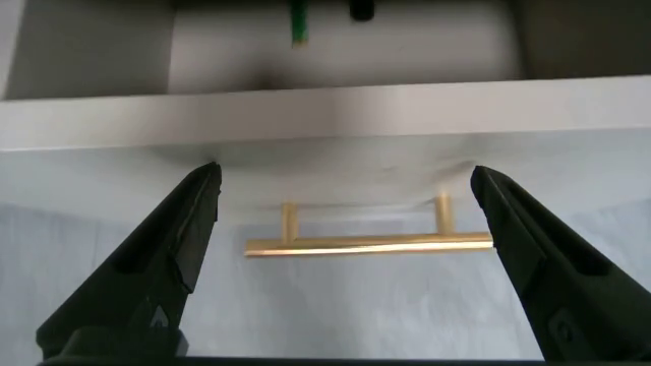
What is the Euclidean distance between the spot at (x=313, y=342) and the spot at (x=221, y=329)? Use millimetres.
I'd say 177 mm.
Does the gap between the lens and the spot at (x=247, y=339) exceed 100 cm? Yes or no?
No
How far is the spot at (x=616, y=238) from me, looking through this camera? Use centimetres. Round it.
It's about 64 cm away.
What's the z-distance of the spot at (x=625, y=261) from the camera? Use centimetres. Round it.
Depth: 63 cm.
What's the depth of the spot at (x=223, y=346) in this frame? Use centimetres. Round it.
I'd estimate 63 cm.
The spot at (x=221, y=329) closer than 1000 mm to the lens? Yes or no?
Yes
